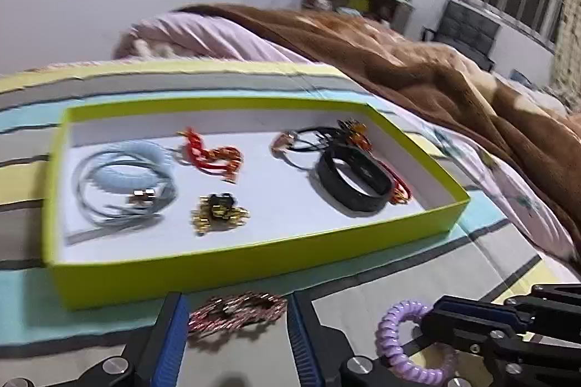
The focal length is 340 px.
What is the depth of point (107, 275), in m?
0.13
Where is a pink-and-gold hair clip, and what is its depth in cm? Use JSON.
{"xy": [236, 314], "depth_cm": 15.5}
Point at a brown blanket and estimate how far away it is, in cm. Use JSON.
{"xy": [493, 91], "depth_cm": 61.4}
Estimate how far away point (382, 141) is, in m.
0.30
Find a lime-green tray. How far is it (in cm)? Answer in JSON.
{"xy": [256, 262], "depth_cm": 16.1}
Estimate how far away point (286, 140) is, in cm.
27.3
